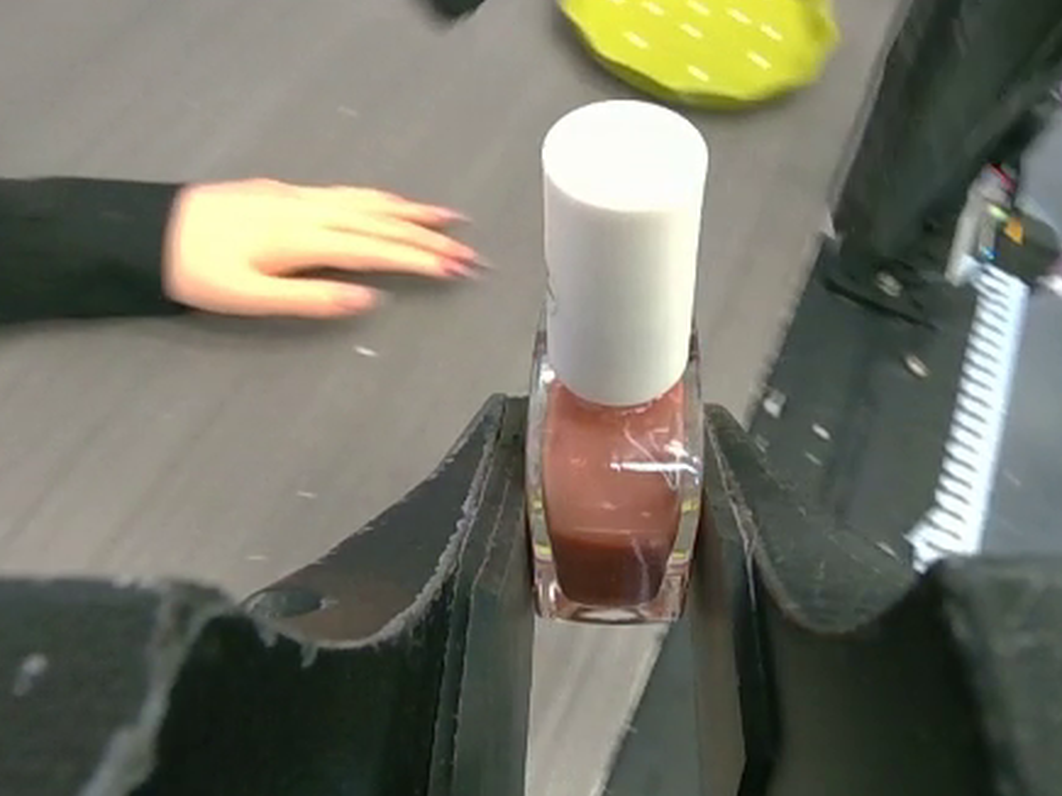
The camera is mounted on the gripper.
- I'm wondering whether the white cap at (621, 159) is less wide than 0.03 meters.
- Yes.
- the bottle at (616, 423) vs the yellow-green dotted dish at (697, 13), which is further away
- The yellow-green dotted dish.
